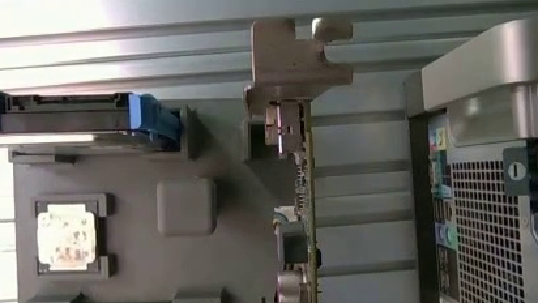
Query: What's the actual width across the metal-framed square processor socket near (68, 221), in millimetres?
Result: Around 49mm across.
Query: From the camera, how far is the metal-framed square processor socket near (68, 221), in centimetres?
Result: Approximately 38.3cm.
